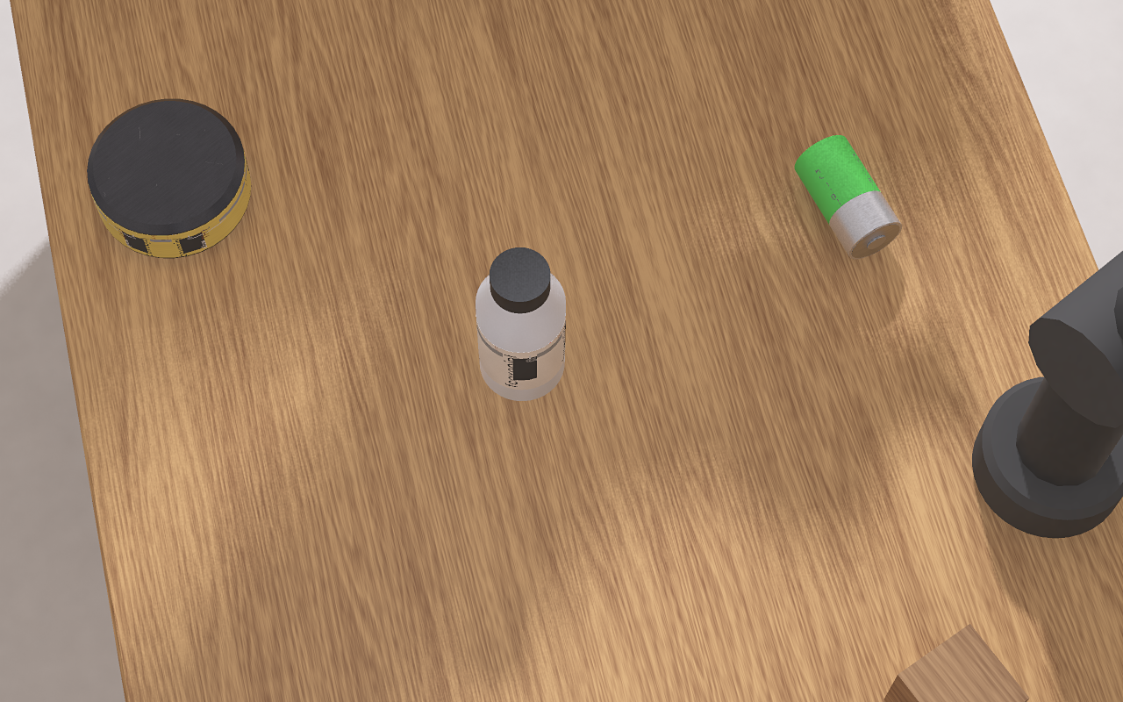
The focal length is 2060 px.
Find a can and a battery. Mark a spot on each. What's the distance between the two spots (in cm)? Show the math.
Can: at (169, 178), depth ≈ 110.4 cm
Battery: at (847, 196), depth ≈ 110.5 cm
Offset in the image plane ≈ 36.5 cm
Depth offset = 110.5 - 110.4 = 0.1 cm
Total distance = √(offset in the image plane² + depth offset²) = √(36.5² + 0.1²) = 36.5 cm
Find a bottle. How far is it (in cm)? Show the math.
Position in the image: (521, 325)
Opposite edges: (476, 324), (565, 324)
Size in the image = 565 - 476 = 89 px
True size ≈ 4.4 cm
Depth = focal length × true size / size in the image = 2060 × 4.4 / 89 = 101.8 cm
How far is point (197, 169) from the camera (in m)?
1.106
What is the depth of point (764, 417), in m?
1.085
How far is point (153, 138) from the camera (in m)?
1.114
